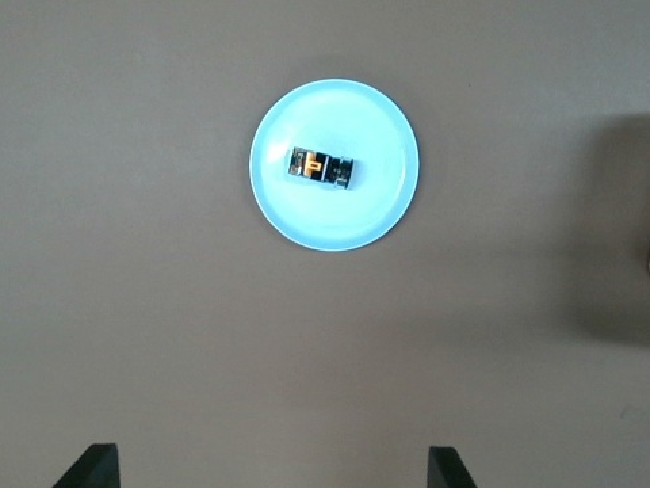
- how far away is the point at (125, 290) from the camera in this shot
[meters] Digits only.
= 0.626
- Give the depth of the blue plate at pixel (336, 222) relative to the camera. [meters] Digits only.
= 0.602
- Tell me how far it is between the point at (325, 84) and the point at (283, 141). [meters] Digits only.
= 0.076
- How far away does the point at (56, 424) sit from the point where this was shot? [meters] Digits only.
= 0.649
